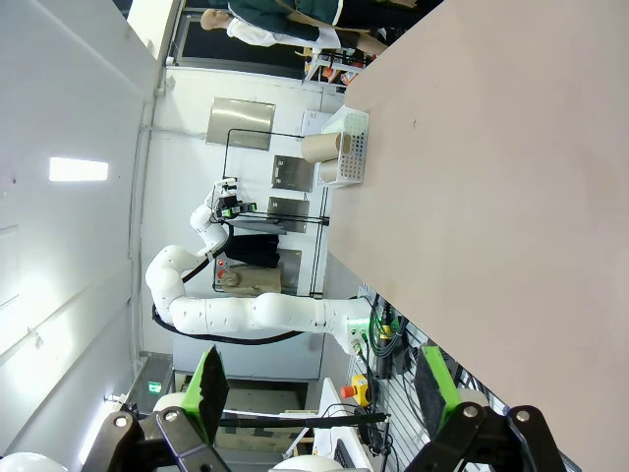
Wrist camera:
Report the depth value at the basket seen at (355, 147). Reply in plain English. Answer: Maybe 0.904 m.
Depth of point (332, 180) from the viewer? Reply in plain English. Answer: About 0.978 m.
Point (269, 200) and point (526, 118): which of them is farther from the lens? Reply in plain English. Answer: Probably point (269, 200).
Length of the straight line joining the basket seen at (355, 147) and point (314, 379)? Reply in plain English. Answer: Looks like 4.078 m.
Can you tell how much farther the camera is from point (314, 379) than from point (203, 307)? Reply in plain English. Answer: Close to 3.450 m.
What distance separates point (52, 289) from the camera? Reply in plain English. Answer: Approximately 2.031 m.
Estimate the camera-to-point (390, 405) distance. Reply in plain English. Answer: 0.934 m.
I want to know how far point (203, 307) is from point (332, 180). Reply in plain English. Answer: Roughly 0.528 m in a straight line.
